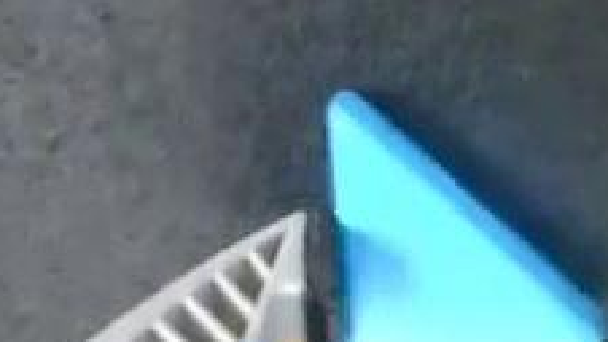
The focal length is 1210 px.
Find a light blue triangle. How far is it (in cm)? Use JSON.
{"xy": [469, 329], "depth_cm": 13.1}
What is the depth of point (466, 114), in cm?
13.1
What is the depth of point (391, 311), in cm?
13.3
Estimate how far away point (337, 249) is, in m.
0.135
